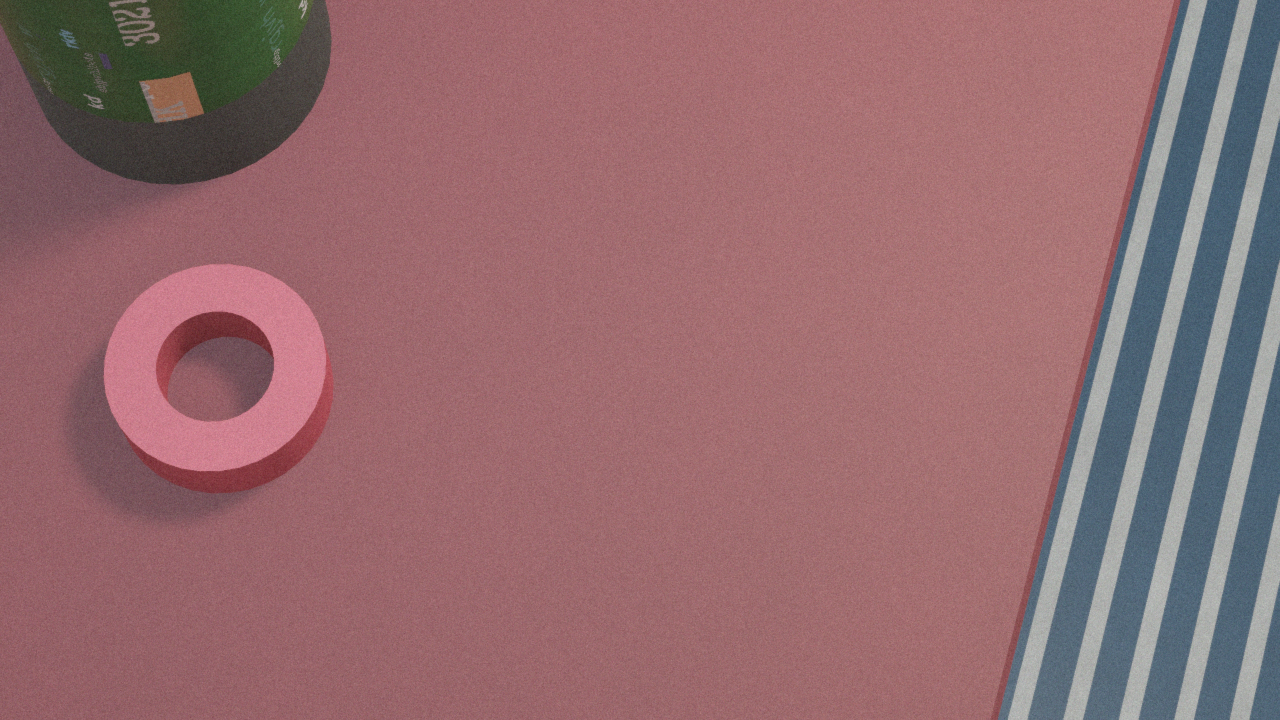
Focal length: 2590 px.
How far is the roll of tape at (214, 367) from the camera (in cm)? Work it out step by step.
True size ≈ 6.3 cm
Edge pixels: (183, 271), (254, 487)
Size in the image = sqrt((254 - 183)^2 + (487 - 271)^2) = 227 px
Distance = focal length * true size / size in the image = 2590 * 6.3 / 227 = 71.9 cm
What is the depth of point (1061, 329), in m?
0.725
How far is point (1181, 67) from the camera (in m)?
1.817
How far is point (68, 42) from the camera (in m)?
0.663
